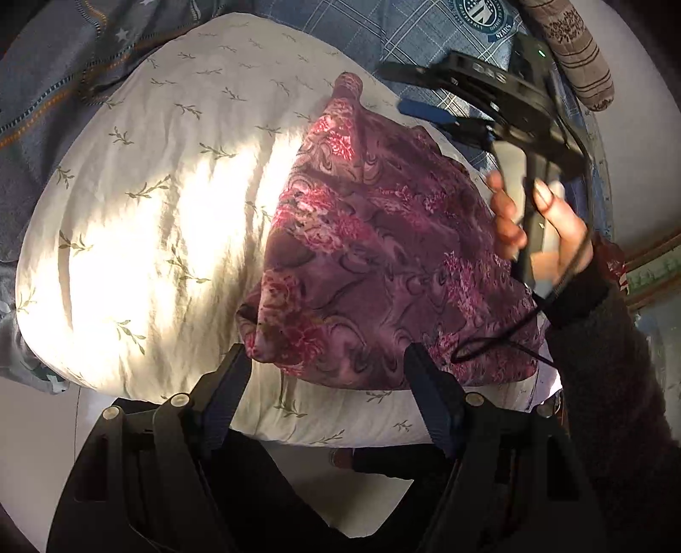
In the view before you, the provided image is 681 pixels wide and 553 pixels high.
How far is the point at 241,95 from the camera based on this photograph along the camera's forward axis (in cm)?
17.8

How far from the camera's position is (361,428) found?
0.17 meters

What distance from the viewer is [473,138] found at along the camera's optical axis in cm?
20.8

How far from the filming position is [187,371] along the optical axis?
0.12 m

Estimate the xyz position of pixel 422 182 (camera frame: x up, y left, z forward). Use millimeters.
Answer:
(93, -90, 229)

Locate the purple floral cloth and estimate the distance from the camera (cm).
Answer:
(383, 255), 16.1 cm

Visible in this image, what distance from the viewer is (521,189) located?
157mm

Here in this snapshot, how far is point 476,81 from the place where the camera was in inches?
4.86

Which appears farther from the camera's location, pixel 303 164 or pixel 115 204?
pixel 303 164

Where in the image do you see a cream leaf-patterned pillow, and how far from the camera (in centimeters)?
[161, 204], 12.5 centimeters

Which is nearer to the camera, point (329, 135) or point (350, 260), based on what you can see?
point (350, 260)

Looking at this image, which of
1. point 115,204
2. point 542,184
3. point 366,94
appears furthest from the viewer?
point 366,94

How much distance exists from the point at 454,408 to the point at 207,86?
27.3 centimetres

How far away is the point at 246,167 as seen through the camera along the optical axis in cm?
15.8

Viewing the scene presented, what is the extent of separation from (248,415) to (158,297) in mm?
84

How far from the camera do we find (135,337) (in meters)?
0.10

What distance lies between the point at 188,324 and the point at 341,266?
88 mm

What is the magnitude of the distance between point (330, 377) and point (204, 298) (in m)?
0.08

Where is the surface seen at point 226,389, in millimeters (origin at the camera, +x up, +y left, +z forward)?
(-40, 37, 84)
